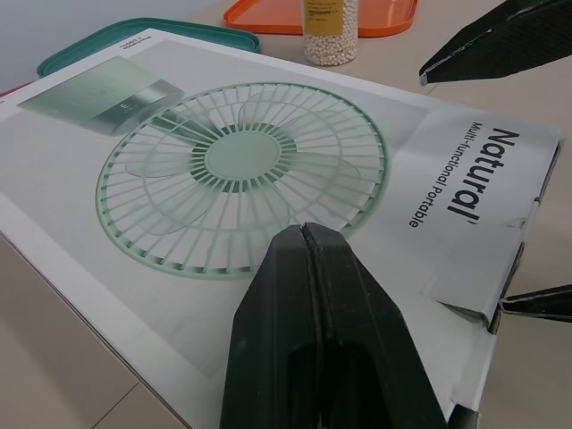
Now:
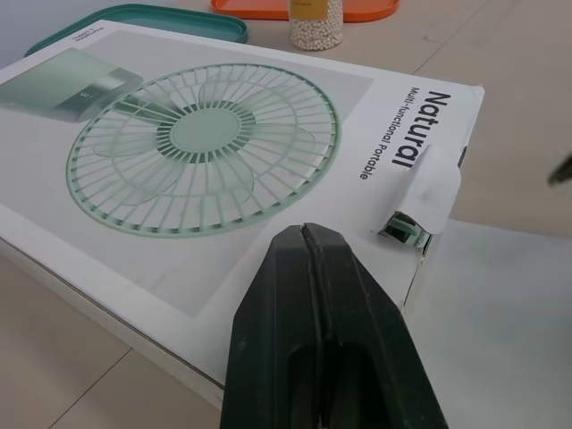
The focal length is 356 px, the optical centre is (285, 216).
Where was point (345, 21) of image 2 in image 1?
[359, 37]
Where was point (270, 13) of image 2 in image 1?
[283, 28]
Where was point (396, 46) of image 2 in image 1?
[409, 61]
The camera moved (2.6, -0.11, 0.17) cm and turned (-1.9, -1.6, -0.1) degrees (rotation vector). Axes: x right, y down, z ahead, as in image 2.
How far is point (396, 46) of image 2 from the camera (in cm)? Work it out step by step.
Match in image 1: (409, 61)
Lens distortion: small
Without the rotation = (409, 61) rotated by (1.9, 1.6, 0.1) degrees = (423, 45)
Disparity in x = 423 - 396 = 27 px
Pixels from centre = 423 - 285 = 138 px
Depth = (focal length * move right - pixels from centre * move ahead) / disparity = (356 * 2.6 - 138 * 0.17) / 27 = (925.6 - 23.46) / 27 = 902.14 / 27 = 33.4 cm
